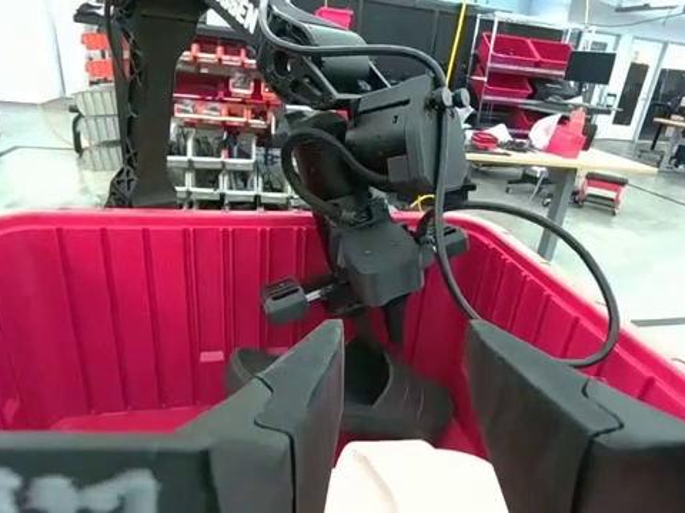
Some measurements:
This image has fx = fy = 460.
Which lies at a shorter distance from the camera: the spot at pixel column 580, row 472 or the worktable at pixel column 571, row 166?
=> Measured from the camera, the closer of the spot at pixel column 580, row 472 and the worktable at pixel column 571, row 166 is the spot at pixel column 580, row 472.
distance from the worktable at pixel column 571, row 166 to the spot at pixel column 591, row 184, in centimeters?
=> In the real scene, the worktable at pixel column 571, row 166 and the spot at pixel column 591, row 184 are separated by 226.3 centimeters, point to point.
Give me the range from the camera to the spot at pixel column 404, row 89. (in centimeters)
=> The distance between the lens and the spot at pixel column 404, row 89 is 30.9 centimeters.
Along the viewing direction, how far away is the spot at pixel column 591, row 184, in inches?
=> The camera is separated from the spot at pixel column 591, row 184 by 169.2 inches.
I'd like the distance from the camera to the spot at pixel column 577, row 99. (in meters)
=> The spot at pixel column 577, row 99 lies at roughly 4.437 meters from the camera.
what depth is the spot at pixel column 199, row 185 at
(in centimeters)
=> The z-distance from the camera to the spot at pixel column 199, row 185 is 220.6 centimeters.
